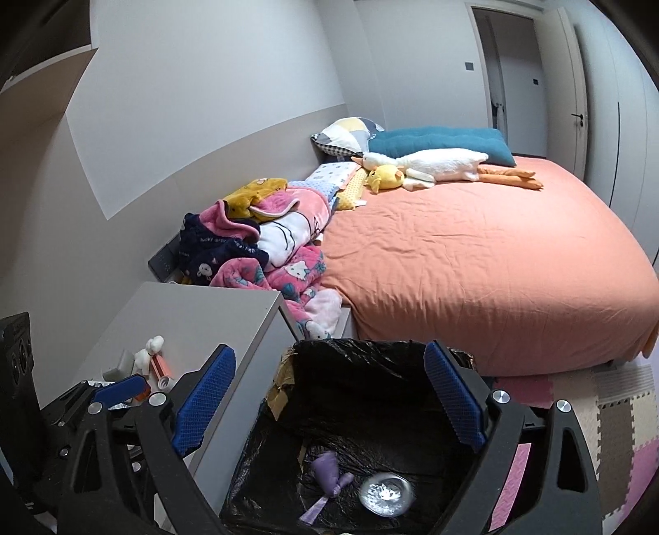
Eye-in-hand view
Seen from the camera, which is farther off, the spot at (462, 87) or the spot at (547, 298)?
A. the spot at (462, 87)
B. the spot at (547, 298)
A

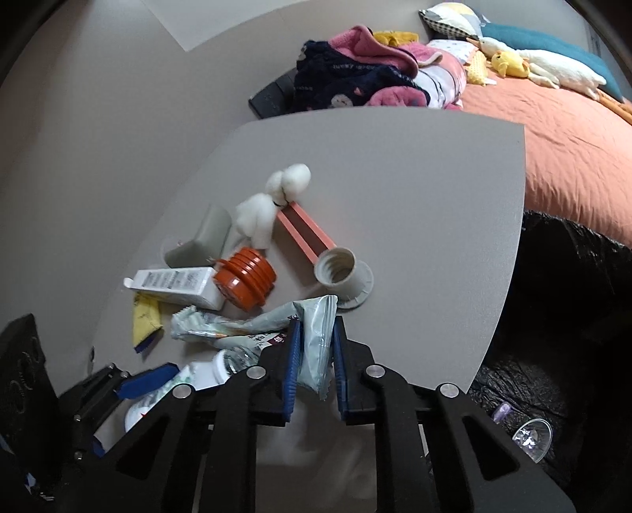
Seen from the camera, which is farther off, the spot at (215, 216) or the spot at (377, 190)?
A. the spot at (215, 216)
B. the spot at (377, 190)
A

